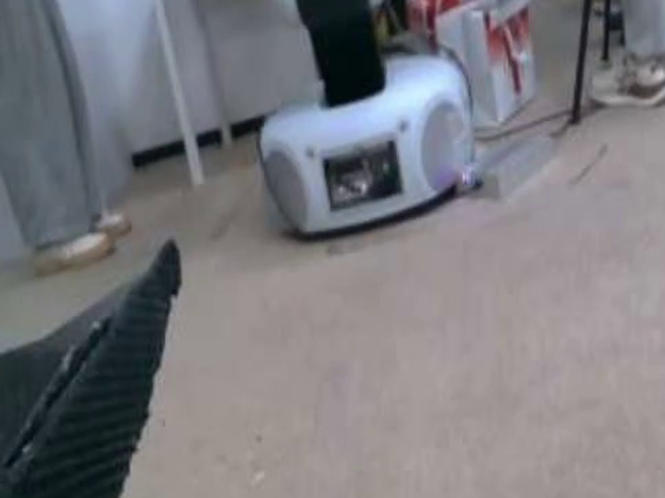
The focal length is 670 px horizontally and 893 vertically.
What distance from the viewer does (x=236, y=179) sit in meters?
2.374

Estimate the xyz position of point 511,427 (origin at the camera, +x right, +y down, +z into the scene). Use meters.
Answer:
(0.237, 0.177, 0.869)

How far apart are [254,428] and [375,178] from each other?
65.7cm

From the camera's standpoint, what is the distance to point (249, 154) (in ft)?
8.770

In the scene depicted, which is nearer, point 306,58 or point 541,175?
point 541,175

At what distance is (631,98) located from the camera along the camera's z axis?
1859 millimetres

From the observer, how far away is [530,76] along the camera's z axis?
2.201 meters

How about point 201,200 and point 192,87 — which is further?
point 192,87

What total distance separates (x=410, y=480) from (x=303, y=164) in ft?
2.742

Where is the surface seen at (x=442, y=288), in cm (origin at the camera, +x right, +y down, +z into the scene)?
(21.2, 5.6, 126.6)

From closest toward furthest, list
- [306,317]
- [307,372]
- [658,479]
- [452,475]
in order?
[658,479], [452,475], [307,372], [306,317]

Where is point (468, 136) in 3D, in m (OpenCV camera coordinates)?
(0.337, -0.205, 1.623)

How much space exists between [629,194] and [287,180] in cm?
77.5

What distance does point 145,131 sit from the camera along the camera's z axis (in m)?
2.856

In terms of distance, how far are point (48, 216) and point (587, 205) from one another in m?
1.426

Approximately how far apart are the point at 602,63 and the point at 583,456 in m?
1.654

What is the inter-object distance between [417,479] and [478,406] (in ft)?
0.463

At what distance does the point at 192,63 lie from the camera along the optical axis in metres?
2.712

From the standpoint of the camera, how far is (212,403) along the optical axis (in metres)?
1.150

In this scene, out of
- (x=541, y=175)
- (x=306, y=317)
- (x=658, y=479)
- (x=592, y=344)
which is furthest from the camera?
(x=541, y=175)

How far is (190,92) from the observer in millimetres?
2742

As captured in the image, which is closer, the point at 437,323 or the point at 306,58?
the point at 437,323

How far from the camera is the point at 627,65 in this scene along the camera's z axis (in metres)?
1.859
